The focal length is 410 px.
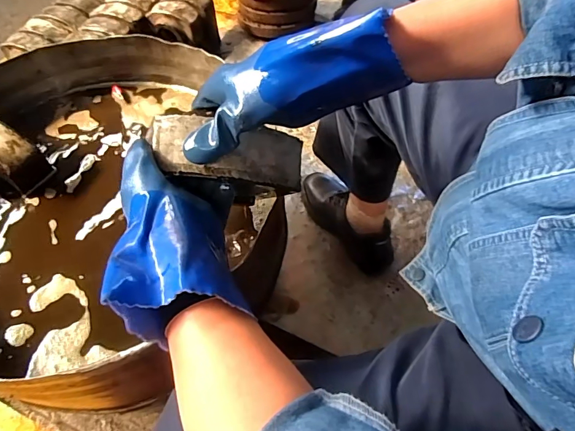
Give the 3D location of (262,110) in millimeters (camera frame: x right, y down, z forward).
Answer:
(-23, -93, 362)

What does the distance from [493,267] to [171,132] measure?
29.7 centimetres

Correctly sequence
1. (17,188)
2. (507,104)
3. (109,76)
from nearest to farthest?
1. (507,104)
2. (17,188)
3. (109,76)

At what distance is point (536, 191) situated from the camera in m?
0.239

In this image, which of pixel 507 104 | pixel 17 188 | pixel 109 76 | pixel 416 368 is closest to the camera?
pixel 416 368

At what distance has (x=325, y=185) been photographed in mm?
953

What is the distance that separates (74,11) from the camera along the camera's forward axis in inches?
47.23

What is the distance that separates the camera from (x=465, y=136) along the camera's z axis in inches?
20.52

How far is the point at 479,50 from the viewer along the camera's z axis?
34.6cm

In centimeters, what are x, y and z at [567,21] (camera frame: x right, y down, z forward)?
(15.1, -10.5, 22.9)

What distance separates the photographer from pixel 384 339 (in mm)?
820

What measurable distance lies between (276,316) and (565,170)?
67.7 cm

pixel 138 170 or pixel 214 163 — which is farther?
pixel 214 163

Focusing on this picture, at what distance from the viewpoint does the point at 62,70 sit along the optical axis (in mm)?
750

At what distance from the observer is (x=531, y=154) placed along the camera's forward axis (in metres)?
0.250

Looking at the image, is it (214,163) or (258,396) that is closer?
(258,396)

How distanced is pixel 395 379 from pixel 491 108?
0.346m

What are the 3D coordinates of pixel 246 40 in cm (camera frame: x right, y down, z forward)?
(-13.4, -56.7, 131.8)

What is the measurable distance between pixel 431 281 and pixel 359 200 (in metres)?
0.351

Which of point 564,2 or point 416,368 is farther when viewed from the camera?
point 416,368

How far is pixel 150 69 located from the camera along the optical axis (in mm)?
764

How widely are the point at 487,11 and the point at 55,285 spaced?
590 mm

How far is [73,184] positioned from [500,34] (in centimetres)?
62.3
